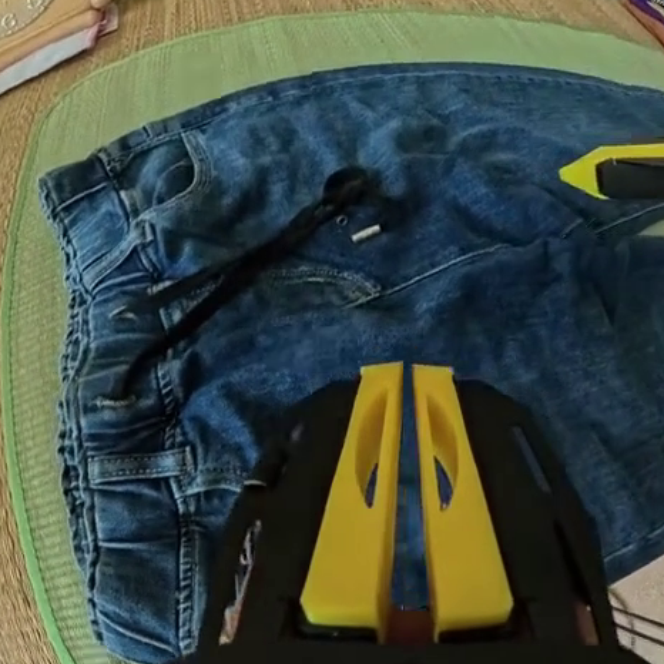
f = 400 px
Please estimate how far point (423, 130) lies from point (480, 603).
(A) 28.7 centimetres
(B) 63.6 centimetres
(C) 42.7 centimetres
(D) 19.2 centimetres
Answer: (C)
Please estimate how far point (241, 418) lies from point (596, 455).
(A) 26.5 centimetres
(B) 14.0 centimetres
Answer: (A)
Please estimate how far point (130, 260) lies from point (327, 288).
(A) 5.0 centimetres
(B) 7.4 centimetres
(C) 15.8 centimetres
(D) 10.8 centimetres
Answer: (C)
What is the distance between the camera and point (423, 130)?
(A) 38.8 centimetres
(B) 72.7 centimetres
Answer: (A)
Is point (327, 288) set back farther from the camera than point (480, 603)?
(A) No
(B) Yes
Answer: (B)
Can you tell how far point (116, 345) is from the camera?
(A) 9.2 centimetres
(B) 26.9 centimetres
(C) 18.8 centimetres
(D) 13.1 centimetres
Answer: (B)
